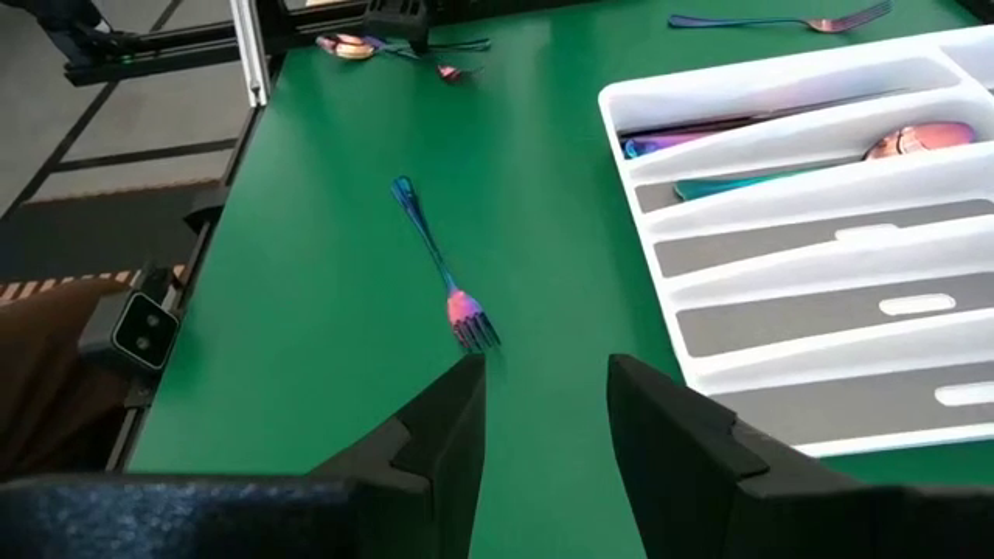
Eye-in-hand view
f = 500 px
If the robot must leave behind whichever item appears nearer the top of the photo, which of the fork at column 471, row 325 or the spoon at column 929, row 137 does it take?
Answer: The fork.
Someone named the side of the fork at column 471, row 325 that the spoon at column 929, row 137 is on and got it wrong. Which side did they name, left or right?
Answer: Left.
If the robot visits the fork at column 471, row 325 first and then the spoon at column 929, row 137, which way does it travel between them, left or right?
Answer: Right.
